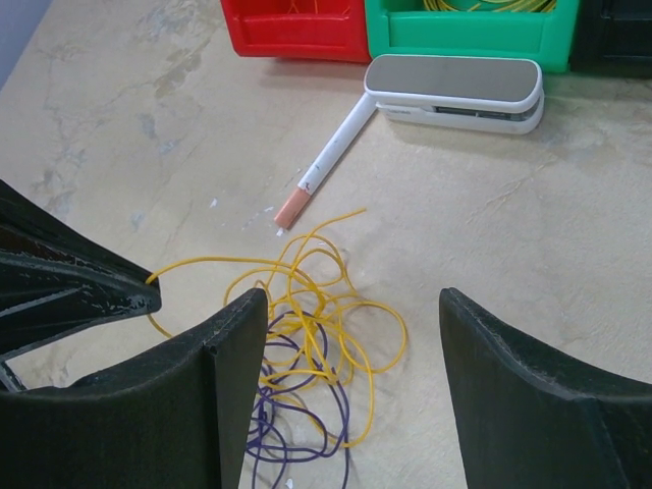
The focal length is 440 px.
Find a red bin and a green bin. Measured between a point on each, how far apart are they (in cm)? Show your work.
Red bin: pixel (314, 30), depth ≈ 30.0 cm
Green bin: pixel (406, 30), depth ≈ 26.7 cm
Gap across the image ≈ 6.2 cm
Depth gap = 30.0 - 26.7 = 3.3 cm
Straight-line distance = sqrt(gap across the image^2 + depth gap^2) = sqrt(6.2^2 + 3.3^2) = 7.0 cm
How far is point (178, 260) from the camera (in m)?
0.353
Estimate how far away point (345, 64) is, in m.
0.334
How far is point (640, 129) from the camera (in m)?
0.241
